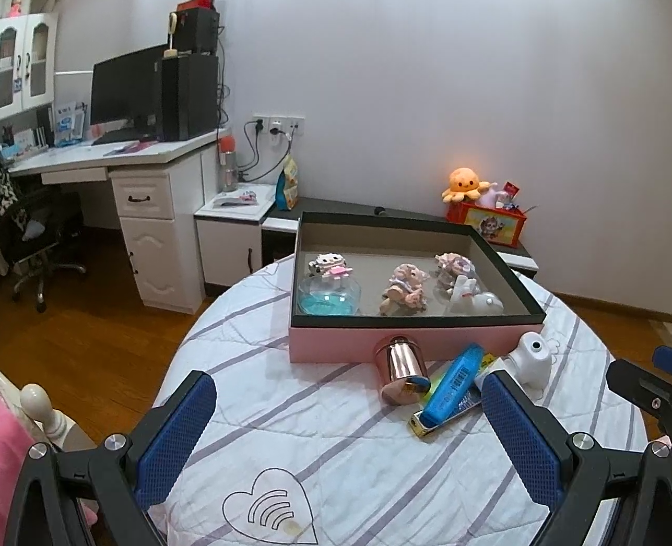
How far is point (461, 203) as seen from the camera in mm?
1268

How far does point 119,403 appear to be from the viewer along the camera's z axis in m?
0.910

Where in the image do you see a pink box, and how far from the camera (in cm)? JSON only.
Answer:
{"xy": [421, 337], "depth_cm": 30.0}

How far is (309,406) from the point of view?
0.262 m

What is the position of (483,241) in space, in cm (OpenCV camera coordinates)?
(22.5, -4.9, 45.4)

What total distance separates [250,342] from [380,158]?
4.215ft

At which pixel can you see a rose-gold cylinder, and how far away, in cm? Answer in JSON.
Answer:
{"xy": [402, 364], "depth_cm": 26.5}

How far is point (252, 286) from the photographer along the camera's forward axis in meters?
0.403

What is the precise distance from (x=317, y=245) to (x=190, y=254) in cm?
98.3

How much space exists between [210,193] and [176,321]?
595mm

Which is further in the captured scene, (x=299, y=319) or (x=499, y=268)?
(x=499, y=268)

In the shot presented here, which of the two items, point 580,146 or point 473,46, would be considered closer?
point 473,46

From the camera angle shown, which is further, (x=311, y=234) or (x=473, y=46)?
(x=473, y=46)

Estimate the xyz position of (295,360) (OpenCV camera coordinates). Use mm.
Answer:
(-39, 85, 304)

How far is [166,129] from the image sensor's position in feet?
3.592

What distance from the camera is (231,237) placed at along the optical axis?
1.283 m

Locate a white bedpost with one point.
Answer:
[38, 401]

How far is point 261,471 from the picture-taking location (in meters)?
0.203

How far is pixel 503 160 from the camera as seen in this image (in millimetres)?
1330

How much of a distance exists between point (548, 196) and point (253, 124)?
1521 mm
